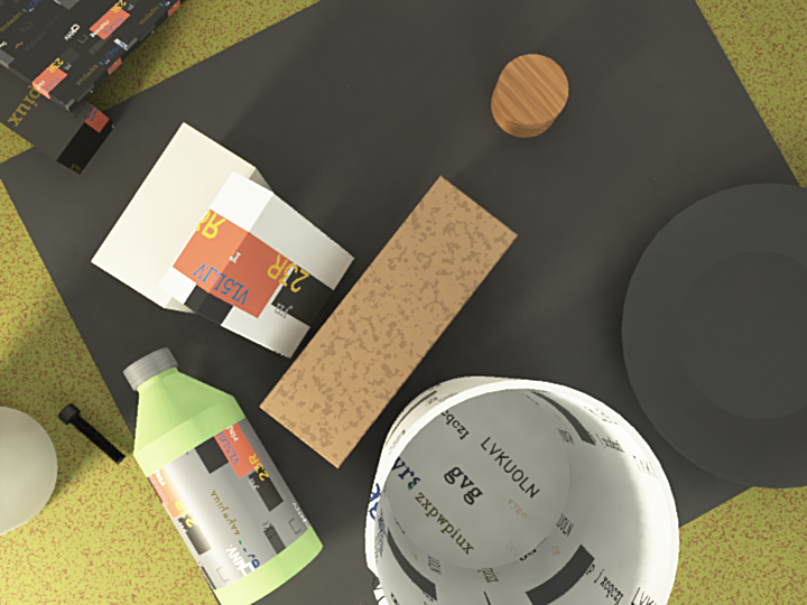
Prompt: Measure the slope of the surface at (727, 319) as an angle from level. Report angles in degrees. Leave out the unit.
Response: 0

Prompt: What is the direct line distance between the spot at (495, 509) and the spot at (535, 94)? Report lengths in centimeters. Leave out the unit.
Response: 27

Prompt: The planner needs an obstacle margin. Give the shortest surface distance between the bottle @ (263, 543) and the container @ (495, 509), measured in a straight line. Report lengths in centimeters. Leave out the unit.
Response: 4

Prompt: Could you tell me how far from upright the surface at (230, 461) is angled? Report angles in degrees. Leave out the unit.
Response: 54

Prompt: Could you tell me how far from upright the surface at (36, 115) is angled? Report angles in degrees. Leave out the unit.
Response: 90

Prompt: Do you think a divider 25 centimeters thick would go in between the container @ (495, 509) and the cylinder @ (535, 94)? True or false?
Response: false

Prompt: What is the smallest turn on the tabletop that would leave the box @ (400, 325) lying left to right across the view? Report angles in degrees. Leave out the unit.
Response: 52

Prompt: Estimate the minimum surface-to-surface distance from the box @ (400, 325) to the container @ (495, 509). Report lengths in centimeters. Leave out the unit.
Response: 1

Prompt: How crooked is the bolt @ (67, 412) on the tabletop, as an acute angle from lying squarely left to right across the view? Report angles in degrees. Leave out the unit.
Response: 41

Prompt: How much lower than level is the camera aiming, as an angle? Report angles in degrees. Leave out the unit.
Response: 86

